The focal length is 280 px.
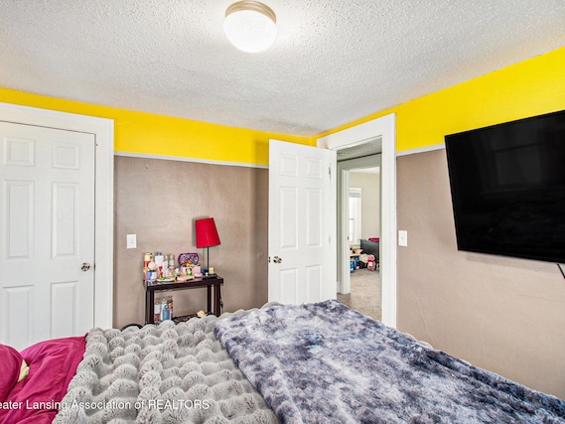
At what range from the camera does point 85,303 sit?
233 centimetres

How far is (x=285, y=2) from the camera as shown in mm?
1253

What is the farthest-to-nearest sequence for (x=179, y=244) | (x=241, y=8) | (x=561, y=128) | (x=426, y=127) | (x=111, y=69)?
(x=179, y=244)
(x=426, y=127)
(x=111, y=69)
(x=561, y=128)
(x=241, y=8)

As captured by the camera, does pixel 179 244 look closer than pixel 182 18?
No

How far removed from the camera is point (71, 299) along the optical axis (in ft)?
7.49

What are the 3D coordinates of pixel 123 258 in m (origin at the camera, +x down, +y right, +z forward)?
(0.45, -1.52, 2.55)

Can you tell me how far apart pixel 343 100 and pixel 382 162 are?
0.68 metres

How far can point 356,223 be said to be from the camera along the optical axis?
7.34m

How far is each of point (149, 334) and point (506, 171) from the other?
2.29 meters

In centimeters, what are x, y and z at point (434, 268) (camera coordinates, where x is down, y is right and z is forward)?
(45, 120, 225)

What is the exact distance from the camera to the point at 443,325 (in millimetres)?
2195

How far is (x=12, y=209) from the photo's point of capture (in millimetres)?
2086

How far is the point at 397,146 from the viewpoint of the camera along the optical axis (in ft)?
8.21

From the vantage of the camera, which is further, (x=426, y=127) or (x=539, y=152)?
(x=426, y=127)

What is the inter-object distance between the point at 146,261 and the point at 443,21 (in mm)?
2801

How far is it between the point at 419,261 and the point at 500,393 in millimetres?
1298

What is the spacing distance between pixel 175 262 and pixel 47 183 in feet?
4.21

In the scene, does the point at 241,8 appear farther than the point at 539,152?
No

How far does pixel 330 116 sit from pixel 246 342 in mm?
2242

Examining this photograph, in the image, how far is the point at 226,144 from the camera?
120 inches

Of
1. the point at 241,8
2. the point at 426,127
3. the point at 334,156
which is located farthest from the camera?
the point at 334,156

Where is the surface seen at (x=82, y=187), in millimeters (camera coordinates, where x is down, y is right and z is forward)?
(-217, -1756, 2331)

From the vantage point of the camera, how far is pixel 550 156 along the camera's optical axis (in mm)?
1540
